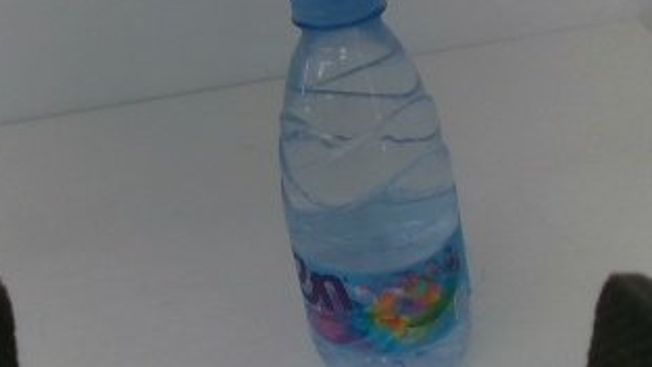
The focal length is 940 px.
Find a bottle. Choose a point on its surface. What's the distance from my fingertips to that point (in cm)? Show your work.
Where the fingertips would meet: pixel (304, 343), depth ~ 11.9 cm
Bottle: pixel (365, 159), depth ~ 32.9 cm
Ahead = object depth - fingertip depth = 32.9 - 11.9 = 21.0 cm
Right of the fingertips ~ 3.3 cm
Down from the fingertips ~ -0.8 cm
Distance = sqrt(ahead**2 + right**2 + down**2) = sqrt(21.0**2 + 3.3**2 + (-0.8)**2) = 21.3 cm
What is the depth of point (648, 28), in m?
0.641
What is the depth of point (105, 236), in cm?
51.2
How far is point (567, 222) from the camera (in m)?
0.447
